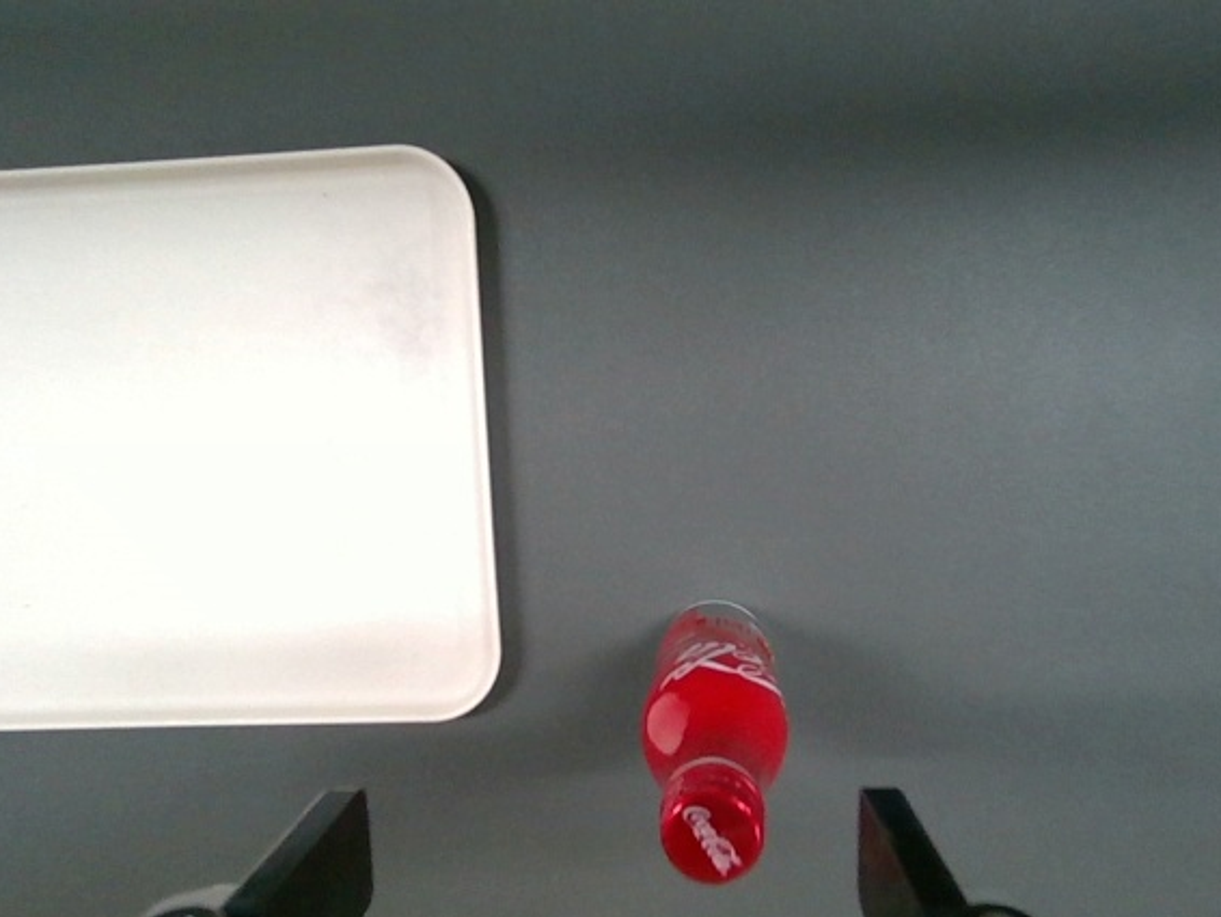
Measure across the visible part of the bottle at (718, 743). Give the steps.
Physical span ≈ 4.7 cm
Edges: (643, 743), (786, 743)
Span in pixels = 786 - 643 = 143 px
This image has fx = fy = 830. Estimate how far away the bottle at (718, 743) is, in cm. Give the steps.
Depth = focal length * physical span / span in pixels = 830 * 4.7 / 143 = 27.3 cm
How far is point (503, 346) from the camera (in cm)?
38.9
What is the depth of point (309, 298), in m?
0.39
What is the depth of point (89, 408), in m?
0.40
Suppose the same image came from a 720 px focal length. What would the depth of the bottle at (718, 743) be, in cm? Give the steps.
Depth = focal length * physical span / span in pixels = 720 * 4.7 / 143 = 23.7 cm
